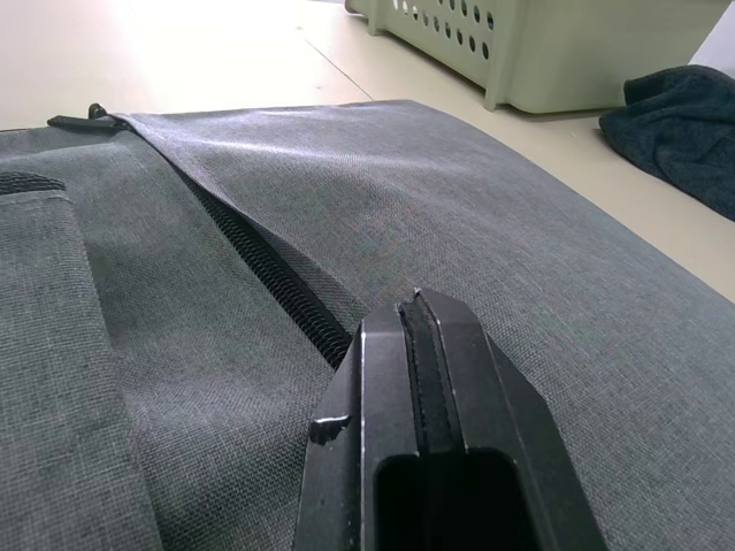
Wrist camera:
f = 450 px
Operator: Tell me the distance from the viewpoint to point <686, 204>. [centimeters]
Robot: 34.2 centimeters
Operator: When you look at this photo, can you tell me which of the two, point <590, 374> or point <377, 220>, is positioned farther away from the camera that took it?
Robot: point <377, 220>
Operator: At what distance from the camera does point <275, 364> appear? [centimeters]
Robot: 9.5 centimeters
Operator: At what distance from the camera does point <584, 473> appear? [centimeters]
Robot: 7.7 centimeters
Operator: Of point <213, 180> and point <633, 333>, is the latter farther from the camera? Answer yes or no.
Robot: no
